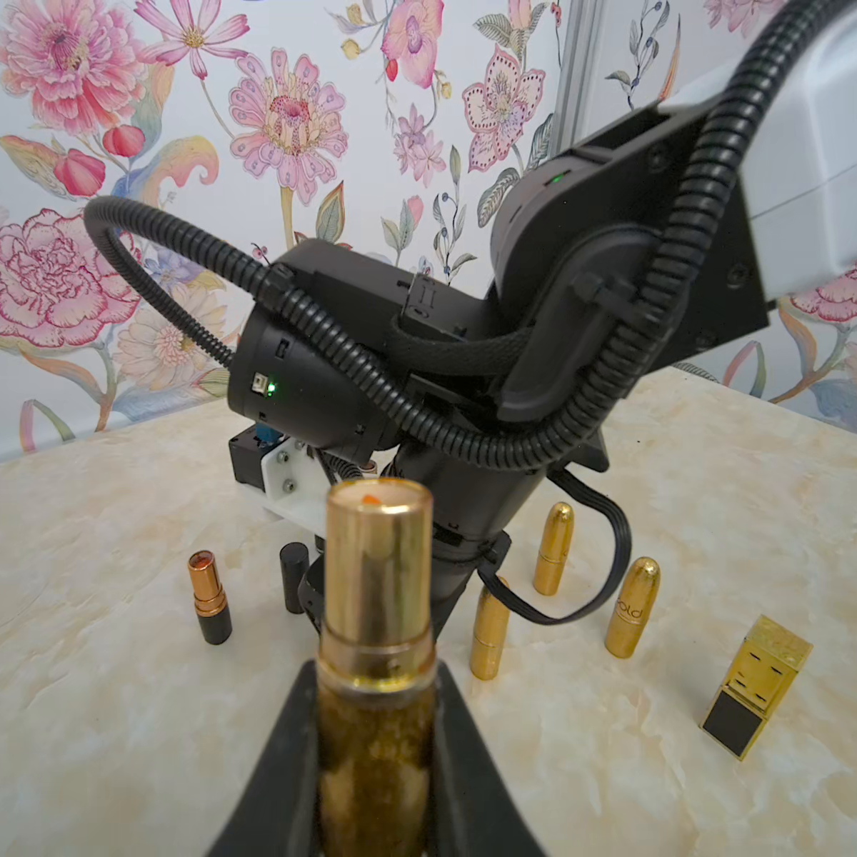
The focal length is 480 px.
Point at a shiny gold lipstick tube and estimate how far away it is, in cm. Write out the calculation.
Position in the image: (356, 757)
Endpoints: (317, 667), (435, 667)
Apparent size = 435 - 317 = 118 px
Actual size: about 1.8 cm
Depth = focal length * actual size / apparent size = 480 * 1.8 / 118 = 7.3 cm
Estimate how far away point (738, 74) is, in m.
0.104
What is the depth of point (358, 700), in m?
0.071
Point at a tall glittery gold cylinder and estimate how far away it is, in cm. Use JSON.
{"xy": [642, 578], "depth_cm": 28.9}
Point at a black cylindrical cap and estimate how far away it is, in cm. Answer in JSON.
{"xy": [213, 623], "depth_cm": 31.6}
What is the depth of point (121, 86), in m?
0.470
